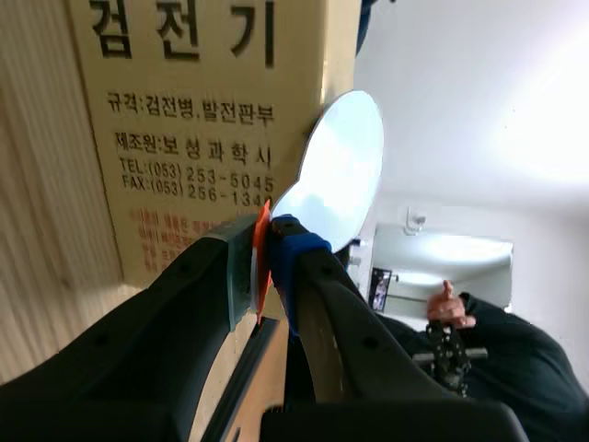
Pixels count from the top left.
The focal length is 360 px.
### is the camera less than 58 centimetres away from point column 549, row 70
Nope

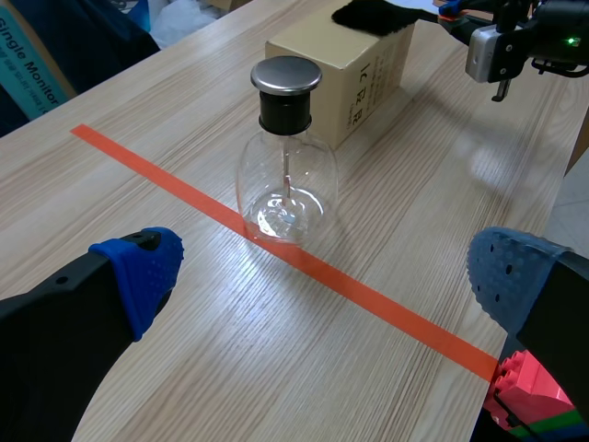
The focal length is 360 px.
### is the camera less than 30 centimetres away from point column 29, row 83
Nope

